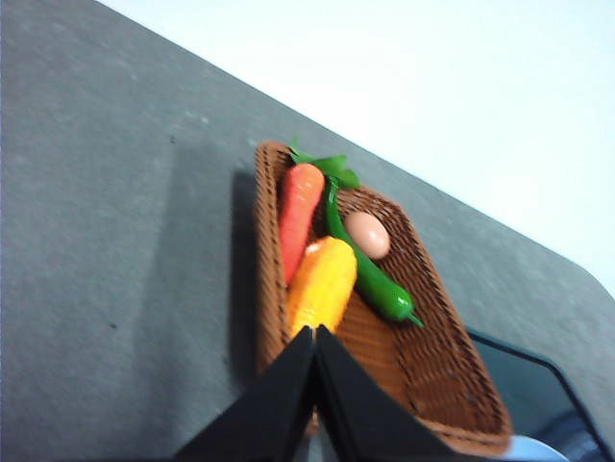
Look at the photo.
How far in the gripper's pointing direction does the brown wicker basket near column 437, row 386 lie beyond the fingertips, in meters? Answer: 0.183 meters
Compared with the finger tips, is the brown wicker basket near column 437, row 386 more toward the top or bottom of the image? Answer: bottom
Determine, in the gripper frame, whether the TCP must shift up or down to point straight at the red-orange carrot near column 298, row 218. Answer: down
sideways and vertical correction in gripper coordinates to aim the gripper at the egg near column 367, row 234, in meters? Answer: right: 0.054 meters, down: 0.092 meters
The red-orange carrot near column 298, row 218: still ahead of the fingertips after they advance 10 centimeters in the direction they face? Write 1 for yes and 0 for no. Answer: 1
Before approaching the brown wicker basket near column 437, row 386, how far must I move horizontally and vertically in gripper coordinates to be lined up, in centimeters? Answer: right: 9.8 centimeters, down: 17.0 centimeters
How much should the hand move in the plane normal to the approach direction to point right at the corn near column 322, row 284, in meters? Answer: right: 0.005 meters, down: 0.077 meters
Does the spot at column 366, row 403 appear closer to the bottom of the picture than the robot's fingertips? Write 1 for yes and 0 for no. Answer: 1
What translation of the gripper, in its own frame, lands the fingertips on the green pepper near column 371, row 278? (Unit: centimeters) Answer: right: 5.2 centimeters, down: 11.4 centimeters, forward: 26.3 centimeters
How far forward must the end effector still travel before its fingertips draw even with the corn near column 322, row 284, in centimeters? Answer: 18.1 centimeters
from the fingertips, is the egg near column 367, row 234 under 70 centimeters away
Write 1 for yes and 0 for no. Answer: 1
